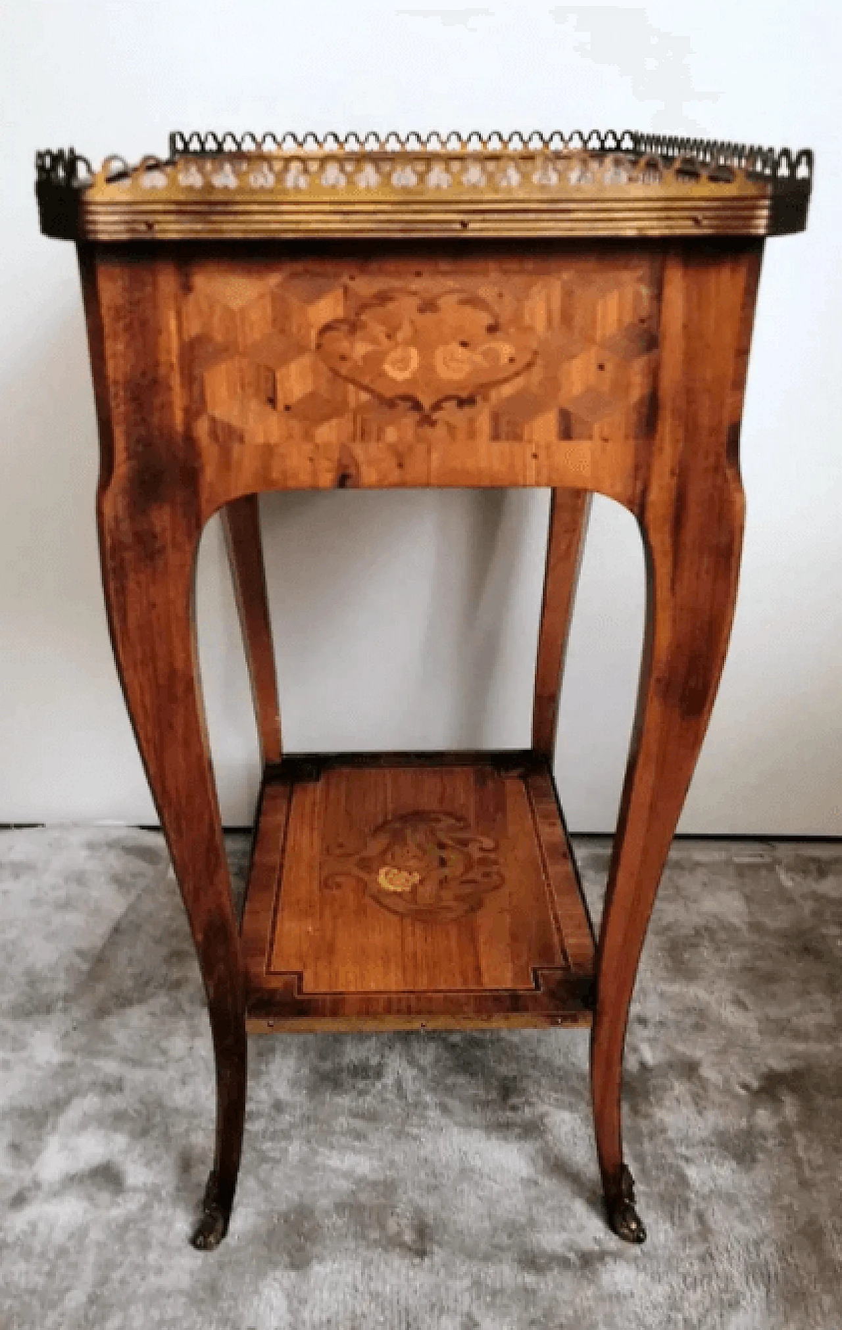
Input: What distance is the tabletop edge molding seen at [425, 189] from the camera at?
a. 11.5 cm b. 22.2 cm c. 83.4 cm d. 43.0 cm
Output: c.
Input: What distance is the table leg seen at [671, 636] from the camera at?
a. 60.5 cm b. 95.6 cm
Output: b.
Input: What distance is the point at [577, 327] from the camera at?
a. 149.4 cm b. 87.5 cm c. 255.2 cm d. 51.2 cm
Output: b.
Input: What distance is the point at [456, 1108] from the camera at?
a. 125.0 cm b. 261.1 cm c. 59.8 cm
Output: a.
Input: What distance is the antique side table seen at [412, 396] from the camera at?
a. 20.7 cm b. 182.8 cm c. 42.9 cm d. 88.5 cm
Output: d.
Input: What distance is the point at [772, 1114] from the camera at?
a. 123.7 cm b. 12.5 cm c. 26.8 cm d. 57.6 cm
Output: a.
